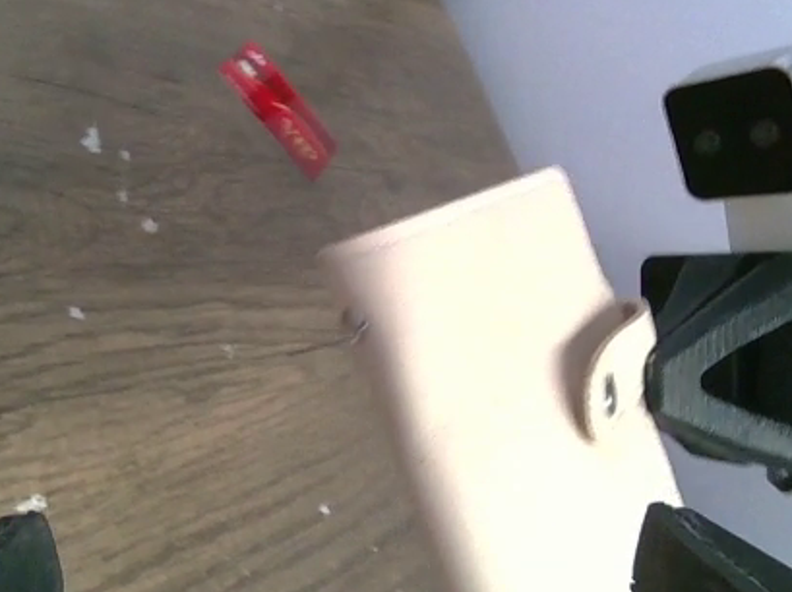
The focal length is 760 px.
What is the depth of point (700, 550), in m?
0.079
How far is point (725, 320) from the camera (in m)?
0.201
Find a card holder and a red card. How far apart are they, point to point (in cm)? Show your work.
Card holder: pixel (500, 449), depth ≈ 15.2 cm
Red card: pixel (277, 111), depth ≈ 46.0 cm
Gap across the image ≈ 15.4 cm
Depth gap = 46.0 − 15.2 = 30.8 cm
Total distance = √(gap across the image² + depth gap²) = √(15.4² + 30.8²) = 34.4 cm
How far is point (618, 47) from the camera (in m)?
0.735
